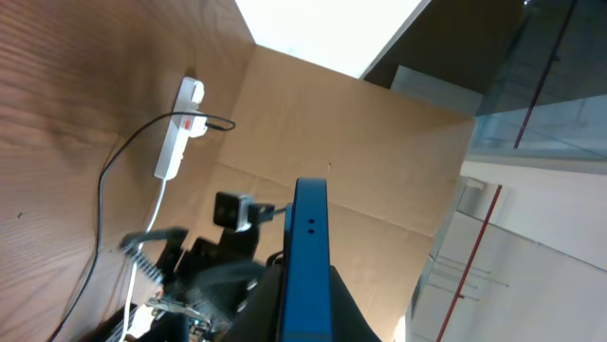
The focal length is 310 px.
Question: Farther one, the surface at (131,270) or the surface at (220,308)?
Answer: The surface at (131,270)

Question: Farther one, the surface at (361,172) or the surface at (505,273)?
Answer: The surface at (505,273)

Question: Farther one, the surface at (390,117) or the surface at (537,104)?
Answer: The surface at (537,104)

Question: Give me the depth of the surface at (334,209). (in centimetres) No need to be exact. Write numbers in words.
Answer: One hundred three centimetres

